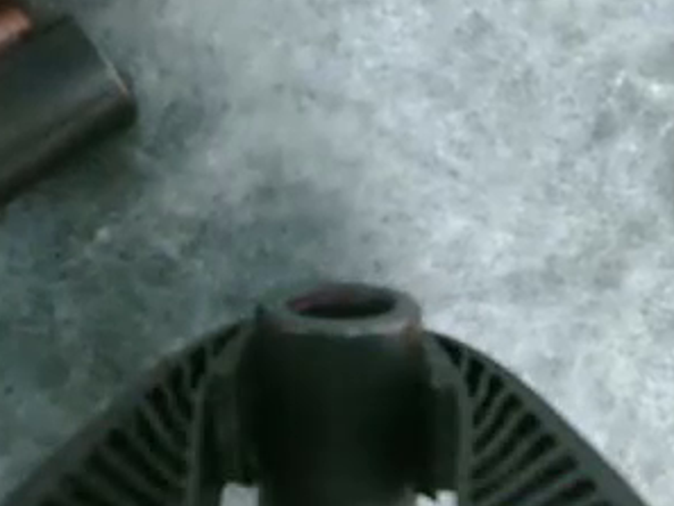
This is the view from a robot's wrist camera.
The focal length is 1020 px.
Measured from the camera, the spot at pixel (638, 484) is 6 inches away.
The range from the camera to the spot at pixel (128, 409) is 4 inches.
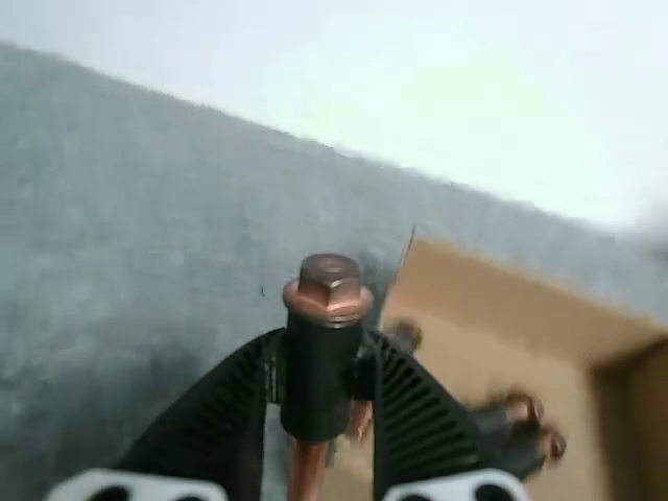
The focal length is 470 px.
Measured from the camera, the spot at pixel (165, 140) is 15 inches away.
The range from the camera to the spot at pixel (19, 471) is 7 inches.
